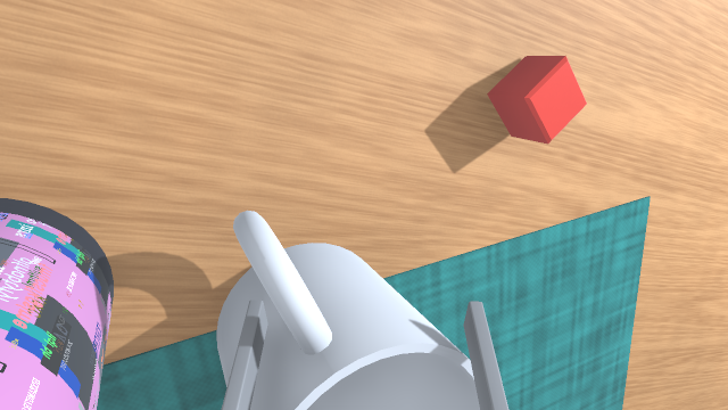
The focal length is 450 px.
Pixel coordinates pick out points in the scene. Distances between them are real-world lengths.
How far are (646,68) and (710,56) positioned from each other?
5.7 centimetres

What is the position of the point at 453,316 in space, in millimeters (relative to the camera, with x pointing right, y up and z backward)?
(48, -60, -245)

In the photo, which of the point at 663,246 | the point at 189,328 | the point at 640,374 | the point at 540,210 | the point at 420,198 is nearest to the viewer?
the point at 189,328

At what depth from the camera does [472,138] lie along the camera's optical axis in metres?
0.219

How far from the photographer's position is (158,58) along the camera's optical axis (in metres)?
0.155

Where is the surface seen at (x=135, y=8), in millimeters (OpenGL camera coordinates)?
(-75, 65, -149)

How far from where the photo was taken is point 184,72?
0.160 metres

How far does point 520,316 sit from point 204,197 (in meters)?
0.193

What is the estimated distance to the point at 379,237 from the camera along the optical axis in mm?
213

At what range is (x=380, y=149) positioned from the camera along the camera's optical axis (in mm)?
200

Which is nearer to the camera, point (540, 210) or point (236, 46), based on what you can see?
point (236, 46)

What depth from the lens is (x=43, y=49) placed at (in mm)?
142

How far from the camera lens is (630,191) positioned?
0.280 metres

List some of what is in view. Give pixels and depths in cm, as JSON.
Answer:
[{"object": "block", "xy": [538, 98], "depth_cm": 19.4}, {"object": "mug", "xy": [349, 338], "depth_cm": 13.0}]

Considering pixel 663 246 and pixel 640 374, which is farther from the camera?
pixel 640 374

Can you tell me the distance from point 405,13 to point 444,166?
0.233 feet

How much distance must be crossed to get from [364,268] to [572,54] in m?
0.155

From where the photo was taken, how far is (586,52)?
0.768 ft
